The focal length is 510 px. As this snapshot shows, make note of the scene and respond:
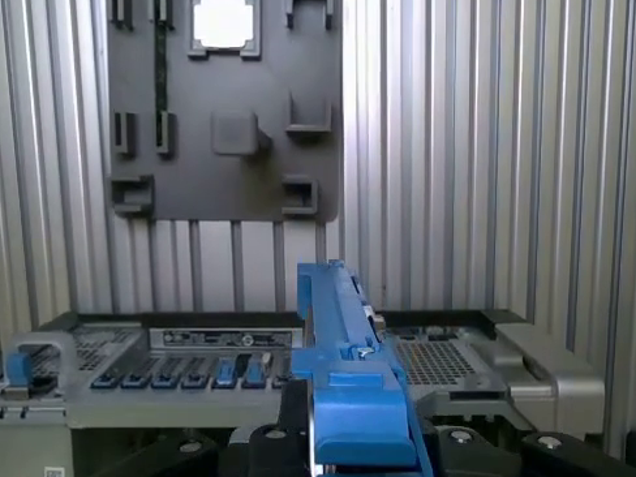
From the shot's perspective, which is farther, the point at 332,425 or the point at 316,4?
the point at 316,4

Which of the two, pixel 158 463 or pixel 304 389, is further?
pixel 304 389

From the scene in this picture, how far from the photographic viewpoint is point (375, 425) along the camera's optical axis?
9.8 cm

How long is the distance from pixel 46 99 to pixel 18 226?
0.121 metres

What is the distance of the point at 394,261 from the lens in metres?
0.483

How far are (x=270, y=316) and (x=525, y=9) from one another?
359mm

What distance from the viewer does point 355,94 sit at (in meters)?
0.464

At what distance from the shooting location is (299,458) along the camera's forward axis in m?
0.096

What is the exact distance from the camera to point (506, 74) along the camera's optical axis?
0.464 m

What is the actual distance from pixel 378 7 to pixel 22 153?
1.156ft

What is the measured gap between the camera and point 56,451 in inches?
12.71

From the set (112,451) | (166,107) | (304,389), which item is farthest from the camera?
(166,107)

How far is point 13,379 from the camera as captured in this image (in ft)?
1.053

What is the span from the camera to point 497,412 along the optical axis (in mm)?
338

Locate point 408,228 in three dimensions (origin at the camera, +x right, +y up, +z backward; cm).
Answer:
(8.4, 0.9, -48.0)

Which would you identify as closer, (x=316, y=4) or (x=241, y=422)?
(x=241, y=422)

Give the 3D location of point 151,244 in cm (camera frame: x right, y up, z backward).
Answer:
(-15.7, -0.6, -47.7)

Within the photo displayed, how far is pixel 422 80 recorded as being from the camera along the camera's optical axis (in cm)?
46.3

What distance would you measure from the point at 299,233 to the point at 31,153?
0.851 feet

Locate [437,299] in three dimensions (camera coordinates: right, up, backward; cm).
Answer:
(11.3, -5.8, -48.8)

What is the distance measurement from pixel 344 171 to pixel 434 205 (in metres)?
0.089

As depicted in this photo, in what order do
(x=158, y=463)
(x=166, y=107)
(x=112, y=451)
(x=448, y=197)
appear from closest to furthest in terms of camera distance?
(x=158, y=463), (x=112, y=451), (x=166, y=107), (x=448, y=197)

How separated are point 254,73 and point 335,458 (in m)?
0.410
